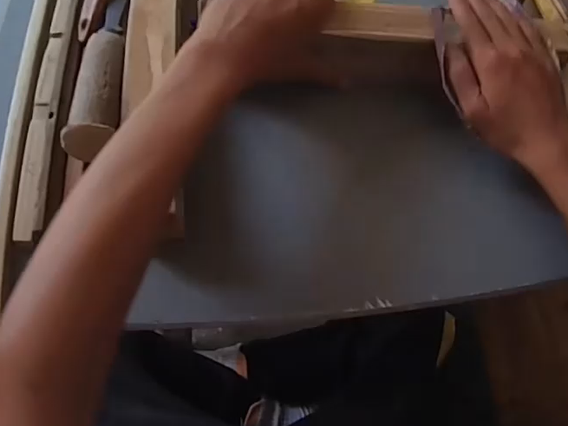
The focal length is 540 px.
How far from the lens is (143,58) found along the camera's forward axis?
13.93 inches

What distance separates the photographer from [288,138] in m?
0.370

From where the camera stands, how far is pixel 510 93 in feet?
1.092

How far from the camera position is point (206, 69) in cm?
28.6

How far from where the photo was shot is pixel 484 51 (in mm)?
340

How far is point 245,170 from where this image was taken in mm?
362

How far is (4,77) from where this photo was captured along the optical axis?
378mm

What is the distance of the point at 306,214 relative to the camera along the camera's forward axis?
0.353 metres
